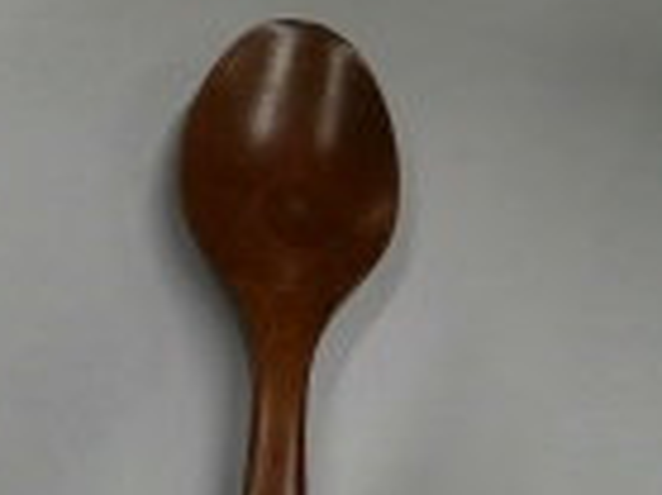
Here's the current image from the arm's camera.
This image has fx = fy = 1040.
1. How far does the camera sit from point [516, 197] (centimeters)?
around 22 cm
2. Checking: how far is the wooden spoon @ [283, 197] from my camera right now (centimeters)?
around 19 cm
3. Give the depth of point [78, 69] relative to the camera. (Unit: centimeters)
around 22 cm
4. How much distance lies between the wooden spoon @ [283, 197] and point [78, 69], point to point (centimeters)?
around 6 cm
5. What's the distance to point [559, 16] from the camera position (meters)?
around 0.26 m
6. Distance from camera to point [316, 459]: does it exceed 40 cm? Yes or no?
no
